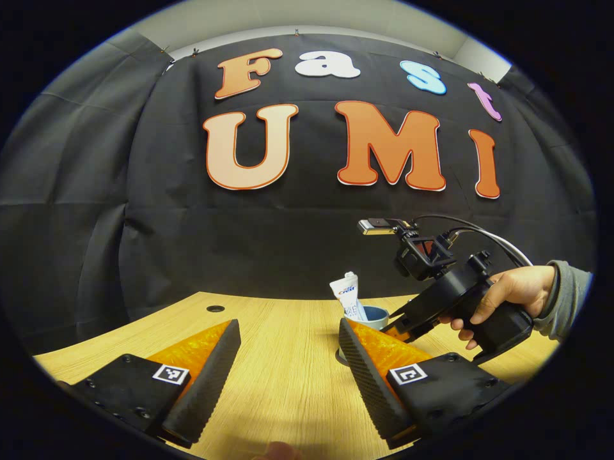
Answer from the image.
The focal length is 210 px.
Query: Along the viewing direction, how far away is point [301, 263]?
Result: roughly 63.3 centimetres
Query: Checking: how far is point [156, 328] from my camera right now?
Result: roughly 33.9 centimetres
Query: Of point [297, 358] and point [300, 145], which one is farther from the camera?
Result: point [300, 145]
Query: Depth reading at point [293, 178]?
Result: roughly 58.3 centimetres
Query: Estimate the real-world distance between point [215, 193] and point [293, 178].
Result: roughly 25.3 centimetres
